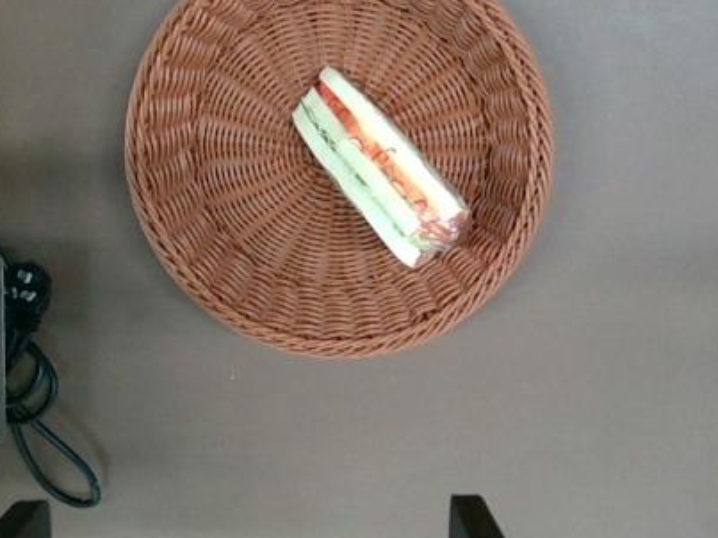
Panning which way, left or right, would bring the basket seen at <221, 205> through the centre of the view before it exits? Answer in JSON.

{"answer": "left"}

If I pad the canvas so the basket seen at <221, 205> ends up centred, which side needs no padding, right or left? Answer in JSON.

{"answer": "right"}

